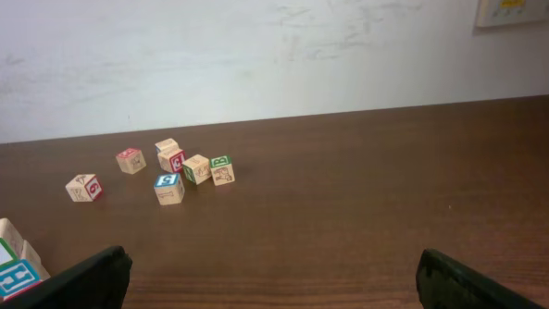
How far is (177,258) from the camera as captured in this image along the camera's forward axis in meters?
0.323

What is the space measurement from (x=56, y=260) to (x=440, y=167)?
19.50 inches

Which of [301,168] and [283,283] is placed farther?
[301,168]

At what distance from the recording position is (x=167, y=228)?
1.207 feet

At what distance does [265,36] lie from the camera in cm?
54.6

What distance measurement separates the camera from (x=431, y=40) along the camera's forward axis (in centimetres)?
53.7

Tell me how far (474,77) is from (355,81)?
224 mm

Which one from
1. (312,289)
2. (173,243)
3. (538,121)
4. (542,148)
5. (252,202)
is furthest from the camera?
(538,121)

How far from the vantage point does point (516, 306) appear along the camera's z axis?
61 mm

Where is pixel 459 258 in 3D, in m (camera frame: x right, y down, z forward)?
(0.177, 0.099, 0.287)

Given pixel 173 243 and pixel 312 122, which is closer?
pixel 173 243

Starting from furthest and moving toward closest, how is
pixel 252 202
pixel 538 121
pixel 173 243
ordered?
pixel 538 121, pixel 252 202, pixel 173 243

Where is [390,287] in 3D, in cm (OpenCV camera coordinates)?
(10.3, 11.9, 26.8)

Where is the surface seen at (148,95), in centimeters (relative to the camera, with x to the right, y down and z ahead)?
(-25.8, -12.0, 61.0)

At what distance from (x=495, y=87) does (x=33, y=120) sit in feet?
3.138

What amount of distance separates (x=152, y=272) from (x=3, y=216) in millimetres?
289

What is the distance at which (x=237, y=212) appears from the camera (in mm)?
380

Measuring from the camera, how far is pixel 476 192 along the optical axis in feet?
1.196

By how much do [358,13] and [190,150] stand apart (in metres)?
0.383

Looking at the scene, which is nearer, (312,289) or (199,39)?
(312,289)

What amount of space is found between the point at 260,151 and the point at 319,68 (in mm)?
202

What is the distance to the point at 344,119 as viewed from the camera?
58.4 centimetres

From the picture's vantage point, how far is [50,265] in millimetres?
335
